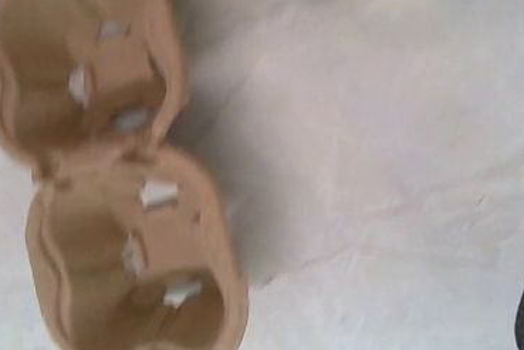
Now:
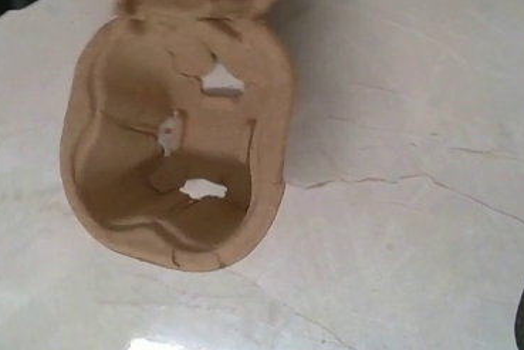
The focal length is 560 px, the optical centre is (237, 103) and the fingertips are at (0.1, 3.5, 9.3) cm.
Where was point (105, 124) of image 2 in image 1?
[74, 279]
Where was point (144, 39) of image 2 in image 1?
[74, 191]
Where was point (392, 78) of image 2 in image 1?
[300, 169]
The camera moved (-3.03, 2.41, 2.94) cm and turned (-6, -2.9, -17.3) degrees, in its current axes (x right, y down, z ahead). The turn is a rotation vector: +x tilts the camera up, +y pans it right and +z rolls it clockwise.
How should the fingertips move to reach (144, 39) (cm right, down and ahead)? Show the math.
Same point in image 1: (74, 191)
Lens distortion: small
Corrected for the turn = (74, 191) rotated by (6, 2.9, 17.3) degrees = (95, 85)
Parallax in x = 95 − 144 = -49 px
Pixels from centre = 95 − 237 = -142 px
Depth = (focal length × move right − pixels from centre × move ahead) / parallax = (560 × (-3.03) − (-142) × 2.94) / (-49) = (-1696.8 − (-417.48)) / (-49) = -1279.32 / (-49) = 26.1 cm
Right of the camera = (x − centre x) × depth / focal length = (144 − 237) × 26.1 / 560 = -4.3 cm
Down from the camera = (y − centre y) × depth / focal length = (39 − 103) × 26.1 / 560 = -3.0 cm
From the fingertips = (right, down, depth) − fingertips = (-4.3, -3.0, 26.1) − (0.1, 3.5, 9.3) = (-4.4, -6.5, 16.8) cm
Is that point where the fingertips would close? no
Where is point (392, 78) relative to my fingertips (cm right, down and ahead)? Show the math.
Same point in image 1: (300, 169)
Lens distortion: small
Corrected for the turn = (300, 169) rotated by (6, 2.9, 17.3) degrees = (314, 131)
Parallax in x = 314 − 392 = -78 px
Pixels from centre = 314 − 237 = 77 px
Depth = (focal length × move right − pixels from centre × move ahead) / parallax = (560 × (-3.03) − 77 × 2.94) / (-78) = (-1696.8 − 226.38) / (-78) = -1923.18 / (-78) = 24.7 cm
Right of the camera = (x − centre x) × depth / focal length = (392 − 237) × 24.7 / 560 = 6.8 cm
Down from the camera = (y − centre y) × depth / focal length = (78 − 103) × 24.7 / 560 = -1.1 cm
From the fingertips = (right, down, depth) − fingertips = (6.8, -1.1, 24.7) − (0.1, 3.5, 9.3) = (6.7, -4.6, 15.4) cm
Is that point where the fingertips would close? no
